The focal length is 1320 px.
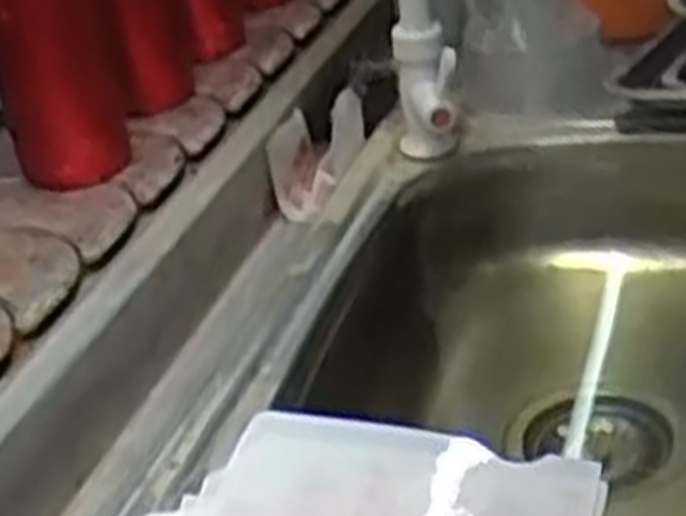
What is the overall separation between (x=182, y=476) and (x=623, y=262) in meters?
0.354

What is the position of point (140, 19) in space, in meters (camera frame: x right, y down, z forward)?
(-0.155, -0.183, 1.012)

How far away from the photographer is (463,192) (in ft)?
3.074

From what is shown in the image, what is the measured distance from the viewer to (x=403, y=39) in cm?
90.6

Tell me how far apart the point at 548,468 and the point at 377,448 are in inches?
2.94

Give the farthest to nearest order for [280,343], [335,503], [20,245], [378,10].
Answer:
[378,10] → [20,245] → [280,343] → [335,503]

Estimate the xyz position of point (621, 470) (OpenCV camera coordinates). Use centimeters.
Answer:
(15.8, 12.0, 75.5)

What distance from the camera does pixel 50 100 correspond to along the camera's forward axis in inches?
36.35

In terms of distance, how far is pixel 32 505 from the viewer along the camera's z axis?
2.167 feet

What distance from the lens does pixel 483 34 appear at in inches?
38.24

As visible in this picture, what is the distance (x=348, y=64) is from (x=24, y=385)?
0.448 m

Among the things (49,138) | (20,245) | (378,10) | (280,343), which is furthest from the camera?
(378,10)

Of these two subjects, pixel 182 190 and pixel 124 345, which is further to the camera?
pixel 182 190

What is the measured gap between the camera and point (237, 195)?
0.926 metres

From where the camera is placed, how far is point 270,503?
57.9cm

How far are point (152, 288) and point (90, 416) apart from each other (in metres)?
0.084

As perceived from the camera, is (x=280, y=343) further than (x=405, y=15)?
No

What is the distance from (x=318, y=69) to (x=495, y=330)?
0.886ft

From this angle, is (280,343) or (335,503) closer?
(335,503)

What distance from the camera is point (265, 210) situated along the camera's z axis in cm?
96.6

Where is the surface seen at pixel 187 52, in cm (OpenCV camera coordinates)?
(-12.8, -17.0, 109.3)

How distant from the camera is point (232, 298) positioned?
0.871m

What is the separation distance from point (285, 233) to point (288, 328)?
195 mm
